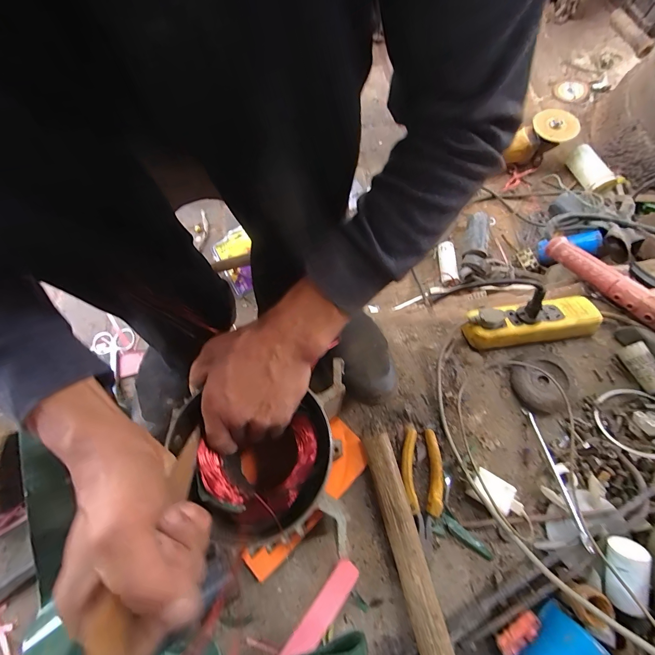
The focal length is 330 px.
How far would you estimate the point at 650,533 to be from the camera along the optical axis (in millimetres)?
382

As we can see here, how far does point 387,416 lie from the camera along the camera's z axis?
46.5cm

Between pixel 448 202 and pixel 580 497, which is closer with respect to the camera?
pixel 448 202

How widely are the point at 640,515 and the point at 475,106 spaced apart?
0.499 m

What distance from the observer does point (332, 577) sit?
38.6 centimetres

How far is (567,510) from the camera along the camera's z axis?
1.300 feet

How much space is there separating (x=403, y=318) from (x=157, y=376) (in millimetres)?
377

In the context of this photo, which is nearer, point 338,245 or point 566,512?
point 338,245

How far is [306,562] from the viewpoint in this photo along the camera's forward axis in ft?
1.326

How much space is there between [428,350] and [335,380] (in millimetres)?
231

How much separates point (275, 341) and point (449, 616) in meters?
0.390

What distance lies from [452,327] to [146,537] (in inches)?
18.57

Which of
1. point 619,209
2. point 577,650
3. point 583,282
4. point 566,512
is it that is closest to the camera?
point 577,650

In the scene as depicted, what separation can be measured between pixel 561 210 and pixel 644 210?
0.568 feet

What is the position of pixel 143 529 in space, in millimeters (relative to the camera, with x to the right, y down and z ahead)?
(-99, 109, 176)

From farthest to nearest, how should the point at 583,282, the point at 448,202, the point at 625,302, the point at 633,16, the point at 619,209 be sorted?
the point at 633,16 > the point at 619,209 > the point at 583,282 > the point at 625,302 > the point at 448,202

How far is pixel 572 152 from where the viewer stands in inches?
32.53

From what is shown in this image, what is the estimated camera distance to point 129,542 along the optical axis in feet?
0.555

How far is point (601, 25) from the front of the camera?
111.9cm

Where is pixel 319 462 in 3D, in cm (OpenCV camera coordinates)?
(-0.8, 13.4, 32.3)

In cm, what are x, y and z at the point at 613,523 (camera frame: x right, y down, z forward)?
(34.3, 23.6, 39.2)

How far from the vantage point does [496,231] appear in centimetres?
76.0

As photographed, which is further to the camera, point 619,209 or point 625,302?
point 619,209
